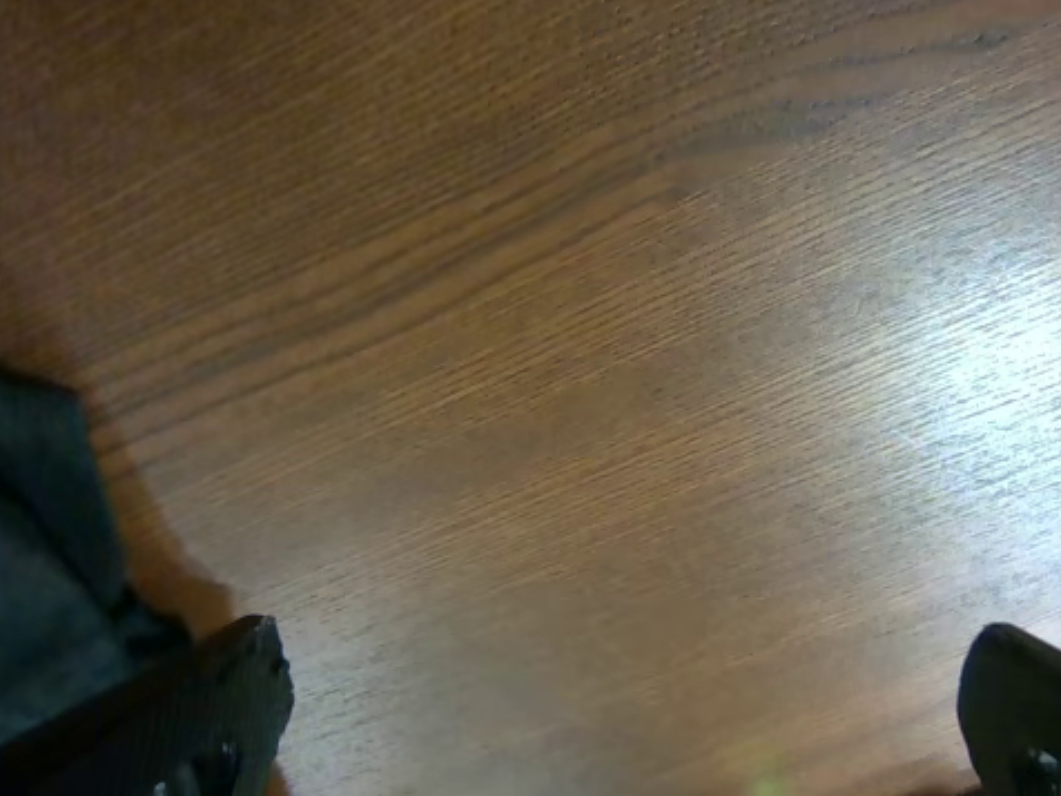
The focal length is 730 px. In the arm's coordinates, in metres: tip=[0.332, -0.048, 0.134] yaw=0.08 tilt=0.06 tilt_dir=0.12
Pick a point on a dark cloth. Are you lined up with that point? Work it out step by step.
Dark cloth: at (39, 629)
Spot straight below the gripper: (597, 312)
Error right in the image: about -0.206 m
Error up in the image: about -0.118 m
Image right, in the arm's axes = (cos(yaw), sin(yaw)) = (cos(0.08), sin(0.08)) = (0.997, 0.080)
Image up, in the arm's axes = (-sin(yaw), cos(yaw)) = (-0.080, 0.997)
Move = error right * image right + error up * image up = -0.206 * (0.997, 0.080) + (-0.118) * (-0.080, 0.997) = (-0.196, -0.134) m
Goal = tip + move = (0.332, -0.048) + (-0.196, -0.134) = (0.136, -0.182) m
Distance to move = sqrt((-0.196)^2 + (-0.134)^2) = 0.237 m
Lined up (within 0.02 m)? 0.237 >= 0.02, so no
